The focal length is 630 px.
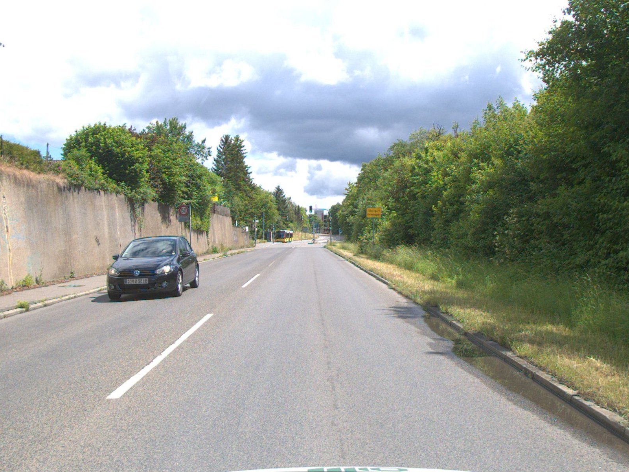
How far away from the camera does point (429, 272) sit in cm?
2332

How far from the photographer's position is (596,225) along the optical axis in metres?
14.4

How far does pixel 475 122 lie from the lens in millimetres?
29075

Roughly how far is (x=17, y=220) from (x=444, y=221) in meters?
19.2

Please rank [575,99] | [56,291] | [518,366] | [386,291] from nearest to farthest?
[518,366], [575,99], [386,291], [56,291]

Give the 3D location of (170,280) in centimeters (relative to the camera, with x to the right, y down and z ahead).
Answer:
(-366, 108, 1617)

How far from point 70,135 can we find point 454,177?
1875 cm

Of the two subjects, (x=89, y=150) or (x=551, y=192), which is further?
(x=89, y=150)

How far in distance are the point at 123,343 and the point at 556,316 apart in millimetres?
7502

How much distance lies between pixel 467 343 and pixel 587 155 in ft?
22.5

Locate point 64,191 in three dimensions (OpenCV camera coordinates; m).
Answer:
(-8.80, -1.50, 22.52)

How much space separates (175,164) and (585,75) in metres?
28.4

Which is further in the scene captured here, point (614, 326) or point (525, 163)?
point (525, 163)

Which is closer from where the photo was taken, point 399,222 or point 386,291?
point 386,291

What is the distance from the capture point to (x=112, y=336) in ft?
32.1

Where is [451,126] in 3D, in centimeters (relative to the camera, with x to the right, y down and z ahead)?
(1227, -934, 5637)

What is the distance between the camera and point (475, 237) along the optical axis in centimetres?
2376

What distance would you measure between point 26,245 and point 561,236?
1570cm

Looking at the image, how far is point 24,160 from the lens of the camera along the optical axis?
21.3 meters

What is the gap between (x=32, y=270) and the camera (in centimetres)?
1937

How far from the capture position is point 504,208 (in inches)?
871

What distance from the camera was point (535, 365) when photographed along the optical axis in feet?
23.7

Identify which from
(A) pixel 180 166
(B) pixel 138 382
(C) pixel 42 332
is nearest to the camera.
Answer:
(B) pixel 138 382
